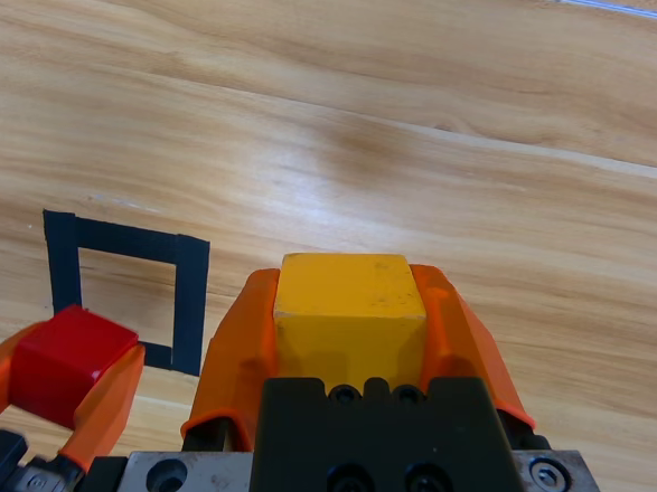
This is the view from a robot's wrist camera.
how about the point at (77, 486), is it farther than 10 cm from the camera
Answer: Yes.
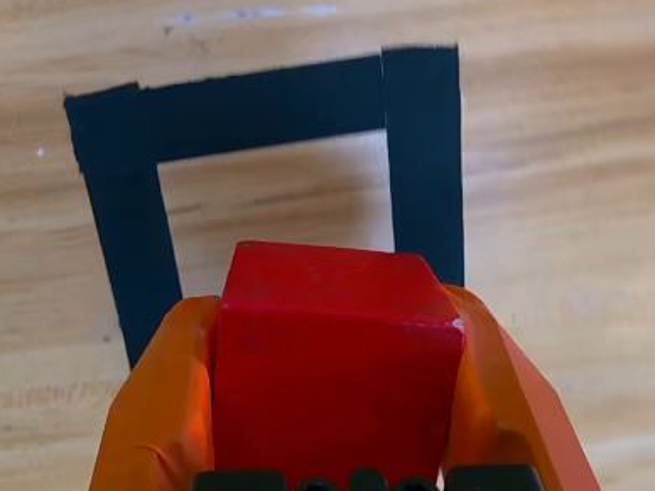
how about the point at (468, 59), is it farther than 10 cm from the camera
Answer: Yes.
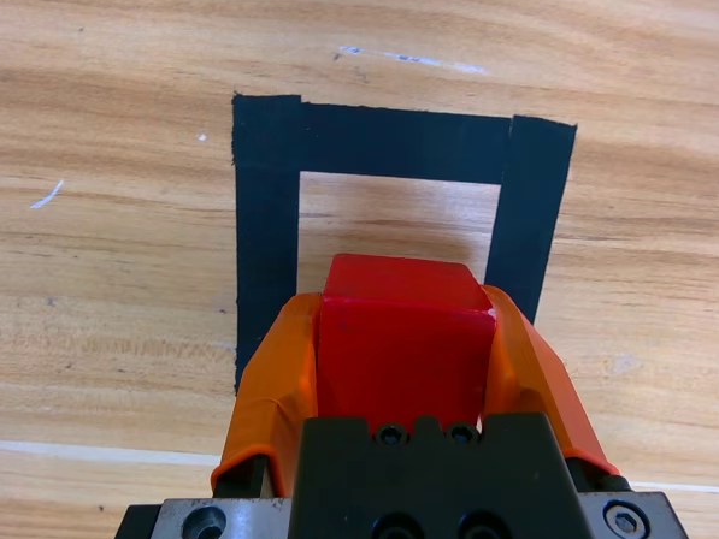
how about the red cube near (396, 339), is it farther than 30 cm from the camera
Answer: No.
